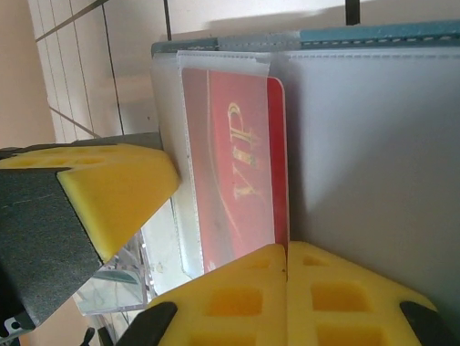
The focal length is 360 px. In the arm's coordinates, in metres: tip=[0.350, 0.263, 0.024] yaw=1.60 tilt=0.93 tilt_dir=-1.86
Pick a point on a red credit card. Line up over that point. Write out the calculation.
Red credit card: at (236, 110)
Spot straight below the gripper: (319, 249)
Error right in the picture ≈ -0.020 m
Error up in the picture ≈ 0.038 m
Picture right, in the arm's axes = (cos(yaw), sin(yaw)) = (cos(1.60), sin(1.60)) = (-0.029, 1.000)
Picture up, in the arm's axes = (-sin(yaw), cos(yaw)) = (-1.000, -0.029)
Move = error right × picture right + error up × picture up = -0.020 × (-0.029, 1.000) + 0.038 × (-1.000, -0.029) = (-0.037, -0.021) m
Target = tip + move = (0.350, 0.263) + (-0.037, -0.021) = (0.313, 0.242) m
Distance to move = √((-0.037)² + (-0.021)²) = 0.043 m
Lined up before the move (within 0.02 m)? 0.043 ≥ 0.02, so no
